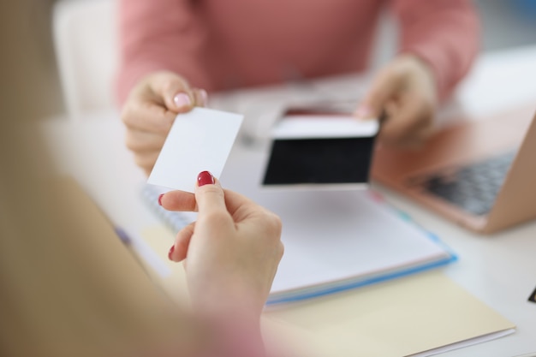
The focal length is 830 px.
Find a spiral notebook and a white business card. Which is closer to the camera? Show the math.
Spiral notebook: pixel (328, 236), depth ≈ 79.1 cm
White business card: pixel (195, 147), depth ≈ 66.1 cm
Depths: 66.1 < 79.1
Closer: white business card
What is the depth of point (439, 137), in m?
1.010
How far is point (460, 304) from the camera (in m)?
0.712
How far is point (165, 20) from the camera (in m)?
1.077
